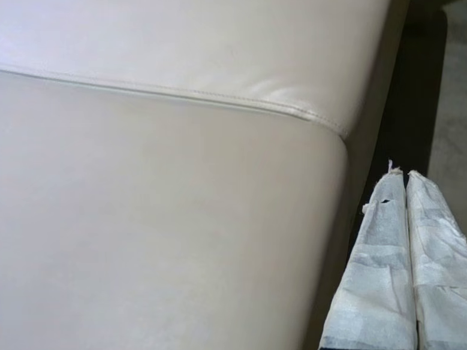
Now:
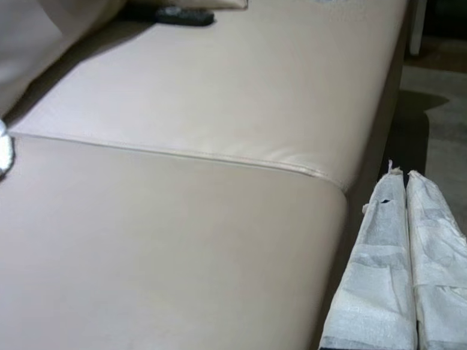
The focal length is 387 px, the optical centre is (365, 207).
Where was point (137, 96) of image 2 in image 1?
[78, 4]
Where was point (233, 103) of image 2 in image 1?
[201, 15]
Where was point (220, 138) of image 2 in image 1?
[186, 66]
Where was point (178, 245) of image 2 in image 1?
[138, 220]
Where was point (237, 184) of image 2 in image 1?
[209, 132]
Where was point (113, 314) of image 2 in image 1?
[61, 317]
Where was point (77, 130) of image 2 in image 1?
[5, 55]
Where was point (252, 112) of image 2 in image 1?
[225, 28]
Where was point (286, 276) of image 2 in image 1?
[271, 262]
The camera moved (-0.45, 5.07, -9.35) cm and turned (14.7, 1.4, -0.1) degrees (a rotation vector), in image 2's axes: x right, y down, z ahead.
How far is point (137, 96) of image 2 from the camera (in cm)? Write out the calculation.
In image 1: (78, 4)
Lens distortion: small
With the camera's turn undone = (78, 4) rotated by (-14.7, -1.4, 0.1) degrees = (91, 115)
Parallax in x = 91 - 137 = -46 px
Pixels from centre = 91 - 365 = -274 px
Depth = (focal length * move right - pixels from centre * move ahead) / parallax = (387 * (-0.45) - (-274) * (-9.35)) / (-46) = (-174.15 - 2561.9) / (-46) = -2736.05 / (-46) = 59.5 cm
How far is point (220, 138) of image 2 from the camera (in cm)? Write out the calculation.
In image 1: (186, 66)
Lens distortion: small
With the camera's turn undone = (186, 66) rotated by (-14.7, -1.4, 0.1) degrees = (185, 170)
Parallax in x = 185 - 220 = -35 px
Pixels from centre = 185 - 365 = -180 px
Depth = (focal length * move right - pixels from centre * move ahead) / parallax = (387 * (-0.45) - (-180) * (-9.35)) / (-35) = (-174.15 - 1683) / (-35) = -1857.15 / (-35) = 53.1 cm
